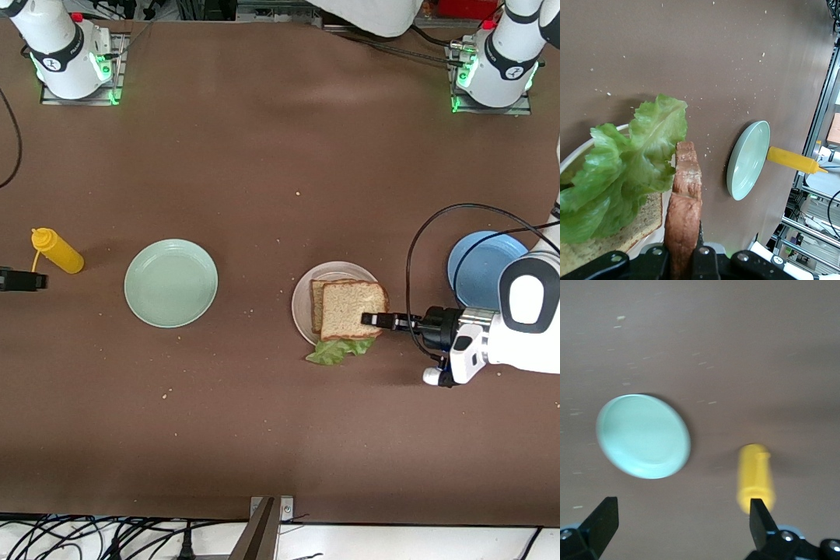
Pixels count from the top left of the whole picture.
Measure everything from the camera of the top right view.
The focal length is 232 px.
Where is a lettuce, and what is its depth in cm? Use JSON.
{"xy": [621, 173], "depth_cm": 20.2}
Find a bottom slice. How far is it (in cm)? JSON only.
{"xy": [599, 249], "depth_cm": 23.9}
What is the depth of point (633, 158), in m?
0.201
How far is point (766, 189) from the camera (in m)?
0.894
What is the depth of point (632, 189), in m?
0.219
